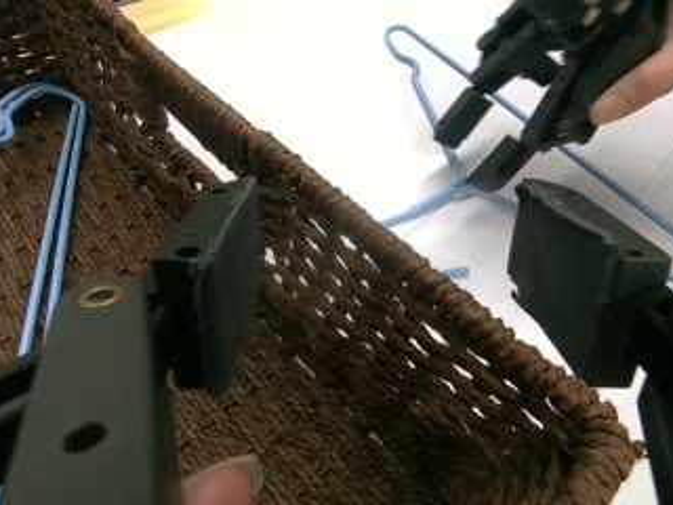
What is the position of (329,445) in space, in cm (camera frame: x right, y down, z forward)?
(-0.3, 8.8, 20.9)

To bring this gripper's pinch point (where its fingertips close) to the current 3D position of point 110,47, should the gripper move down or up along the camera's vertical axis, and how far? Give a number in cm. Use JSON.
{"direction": "up", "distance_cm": 9.6}

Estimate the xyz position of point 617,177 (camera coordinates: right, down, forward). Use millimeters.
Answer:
(217, -58, 340)

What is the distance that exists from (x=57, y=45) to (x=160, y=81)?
155 millimetres

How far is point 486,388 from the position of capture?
0.133 m

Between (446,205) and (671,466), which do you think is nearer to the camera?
(671,466)

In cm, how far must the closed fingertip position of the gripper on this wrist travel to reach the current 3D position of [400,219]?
19.5

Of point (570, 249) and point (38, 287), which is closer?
point (570, 249)

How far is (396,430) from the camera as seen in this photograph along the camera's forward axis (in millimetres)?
197

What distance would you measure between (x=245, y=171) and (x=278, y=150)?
0.025m

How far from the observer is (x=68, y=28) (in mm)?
267

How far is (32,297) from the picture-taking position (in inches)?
9.46

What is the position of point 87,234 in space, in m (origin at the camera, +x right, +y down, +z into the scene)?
(-0.144, -0.010, 0.270)

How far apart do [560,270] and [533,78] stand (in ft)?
0.800

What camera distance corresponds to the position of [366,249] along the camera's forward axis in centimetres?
14.7

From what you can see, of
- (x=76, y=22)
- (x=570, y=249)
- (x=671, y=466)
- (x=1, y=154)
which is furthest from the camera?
(x=1, y=154)

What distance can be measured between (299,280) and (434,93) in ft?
0.864

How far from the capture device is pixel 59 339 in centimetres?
6.7

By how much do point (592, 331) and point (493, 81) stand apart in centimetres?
25.0

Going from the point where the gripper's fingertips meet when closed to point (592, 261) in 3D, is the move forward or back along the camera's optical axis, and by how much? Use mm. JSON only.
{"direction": "back", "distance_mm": 25}

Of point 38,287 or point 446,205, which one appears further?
point 446,205

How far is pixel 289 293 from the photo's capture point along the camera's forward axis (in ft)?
0.667

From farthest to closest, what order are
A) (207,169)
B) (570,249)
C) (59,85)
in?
(59,85), (207,169), (570,249)

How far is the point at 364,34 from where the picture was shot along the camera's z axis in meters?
0.434

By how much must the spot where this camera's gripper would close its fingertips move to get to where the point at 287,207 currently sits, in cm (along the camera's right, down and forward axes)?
(-2.8, -1.3, 6.7)

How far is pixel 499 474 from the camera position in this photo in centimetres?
14.3

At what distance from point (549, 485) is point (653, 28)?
0.222 meters
